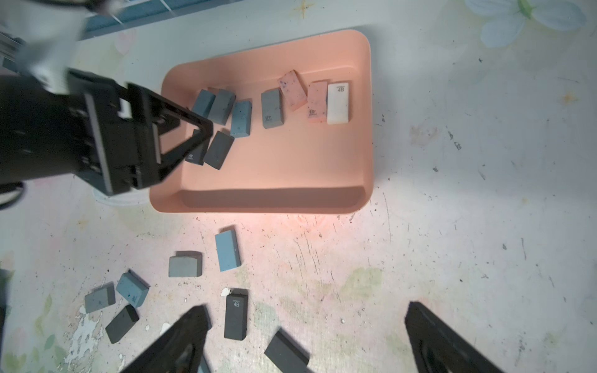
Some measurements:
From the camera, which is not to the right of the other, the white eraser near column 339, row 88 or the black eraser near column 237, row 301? the black eraser
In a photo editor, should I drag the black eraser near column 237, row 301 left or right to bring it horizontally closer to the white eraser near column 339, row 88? right
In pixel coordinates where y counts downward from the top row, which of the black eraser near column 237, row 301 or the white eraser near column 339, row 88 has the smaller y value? the white eraser
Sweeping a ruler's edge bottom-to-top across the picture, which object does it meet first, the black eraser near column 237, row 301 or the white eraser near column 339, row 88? the black eraser
